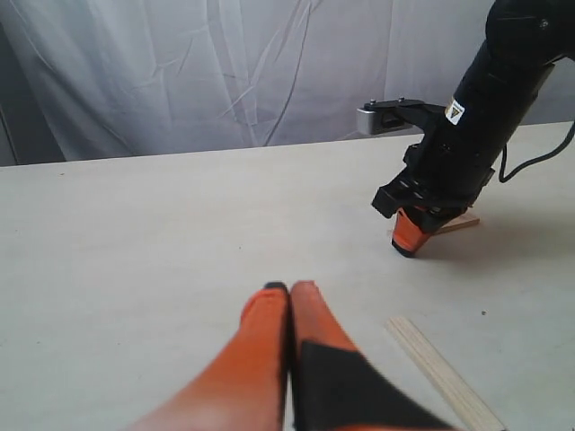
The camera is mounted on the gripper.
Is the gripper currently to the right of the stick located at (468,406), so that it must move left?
no
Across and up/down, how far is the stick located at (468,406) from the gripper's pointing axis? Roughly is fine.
right 13 centimetres; down 18 centimetres
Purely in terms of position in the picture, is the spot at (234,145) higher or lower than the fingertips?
higher
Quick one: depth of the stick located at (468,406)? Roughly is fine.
about 31 centimetres
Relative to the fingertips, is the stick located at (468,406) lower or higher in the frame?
lower
